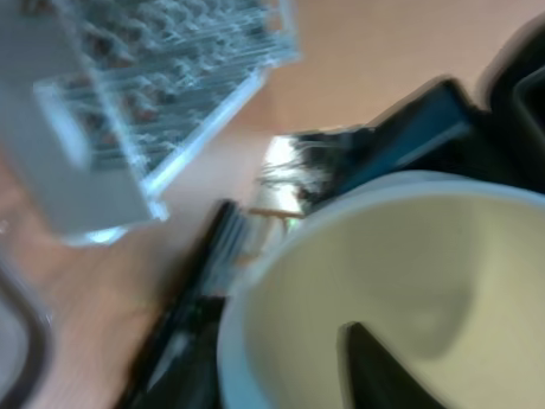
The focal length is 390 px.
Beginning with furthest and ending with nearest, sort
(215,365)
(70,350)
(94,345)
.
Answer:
(94,345) → (70,350) → (215,365)

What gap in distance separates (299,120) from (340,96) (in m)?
0.108

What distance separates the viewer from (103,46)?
1.200 ft

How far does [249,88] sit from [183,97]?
13.8cm

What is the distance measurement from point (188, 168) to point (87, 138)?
0.250 metres

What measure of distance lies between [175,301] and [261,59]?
39.8 cm

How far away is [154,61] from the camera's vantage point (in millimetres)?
430

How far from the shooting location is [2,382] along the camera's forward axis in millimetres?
266

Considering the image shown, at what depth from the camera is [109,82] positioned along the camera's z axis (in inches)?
14.73

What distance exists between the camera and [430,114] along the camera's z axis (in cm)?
16.9

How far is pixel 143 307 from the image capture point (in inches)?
16.15

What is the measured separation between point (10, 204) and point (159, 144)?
0.164m

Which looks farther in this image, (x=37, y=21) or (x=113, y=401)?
(x=113, y=401)

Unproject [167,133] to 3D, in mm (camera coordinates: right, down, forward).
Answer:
(-115, -78, 427)

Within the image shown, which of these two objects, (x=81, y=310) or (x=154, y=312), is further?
(x=154, y=312)

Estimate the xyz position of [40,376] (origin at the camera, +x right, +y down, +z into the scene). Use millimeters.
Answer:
(-170, 126, 284)

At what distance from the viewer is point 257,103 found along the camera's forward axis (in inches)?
30.22

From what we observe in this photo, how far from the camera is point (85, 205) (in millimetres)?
285

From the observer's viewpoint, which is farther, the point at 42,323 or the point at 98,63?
the point at 98,63

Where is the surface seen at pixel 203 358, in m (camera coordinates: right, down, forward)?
(-0.013, 0.030, 0.075)

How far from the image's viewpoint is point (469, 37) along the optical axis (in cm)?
67.8

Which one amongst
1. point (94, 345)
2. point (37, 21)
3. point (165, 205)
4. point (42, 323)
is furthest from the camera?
point (165, 205)
